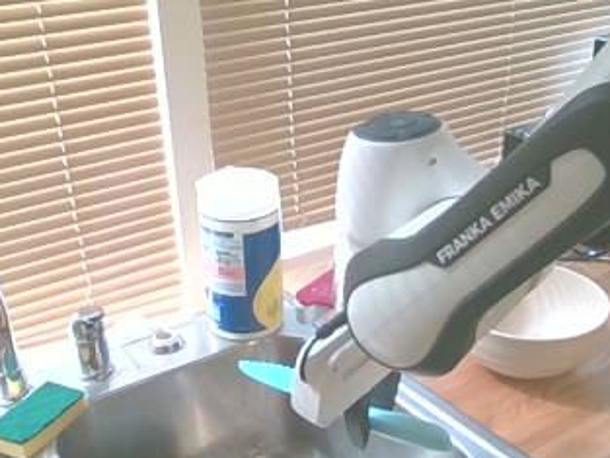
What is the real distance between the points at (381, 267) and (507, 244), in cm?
9.4
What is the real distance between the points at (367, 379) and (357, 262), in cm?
12.9
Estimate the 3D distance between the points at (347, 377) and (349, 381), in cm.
0.6
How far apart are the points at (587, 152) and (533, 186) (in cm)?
3.5
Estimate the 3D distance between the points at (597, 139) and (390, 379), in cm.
40.7
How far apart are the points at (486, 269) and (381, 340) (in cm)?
9.4
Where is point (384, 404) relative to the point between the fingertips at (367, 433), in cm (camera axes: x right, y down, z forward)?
1.4, -3.6, -2.4
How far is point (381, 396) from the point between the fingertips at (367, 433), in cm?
5.2
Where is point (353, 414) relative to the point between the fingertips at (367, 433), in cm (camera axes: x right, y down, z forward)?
-1.9, -3.0, -4.0
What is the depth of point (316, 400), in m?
0.660
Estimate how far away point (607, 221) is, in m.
0.421
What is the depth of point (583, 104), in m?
0.416
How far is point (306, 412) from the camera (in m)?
0.675
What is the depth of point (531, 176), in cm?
43.4
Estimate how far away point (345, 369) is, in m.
0.674
